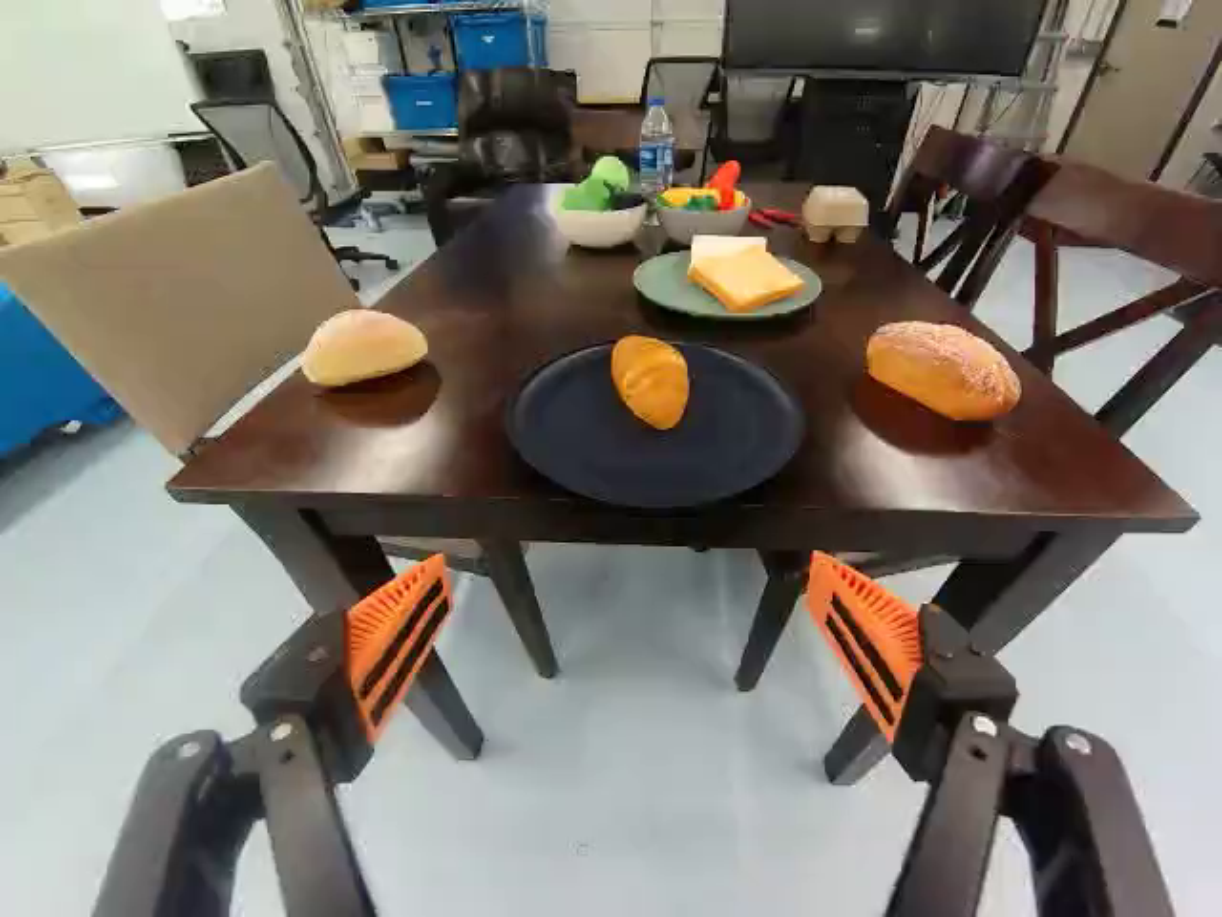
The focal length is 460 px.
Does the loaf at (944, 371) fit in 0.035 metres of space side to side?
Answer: No.
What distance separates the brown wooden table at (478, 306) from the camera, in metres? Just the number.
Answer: 0.607
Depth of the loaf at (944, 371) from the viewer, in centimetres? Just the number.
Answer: 39.4
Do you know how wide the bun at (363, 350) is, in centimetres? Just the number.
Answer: 6.7
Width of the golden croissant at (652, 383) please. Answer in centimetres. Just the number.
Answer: 6.5
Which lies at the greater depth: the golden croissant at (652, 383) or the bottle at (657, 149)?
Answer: bottle
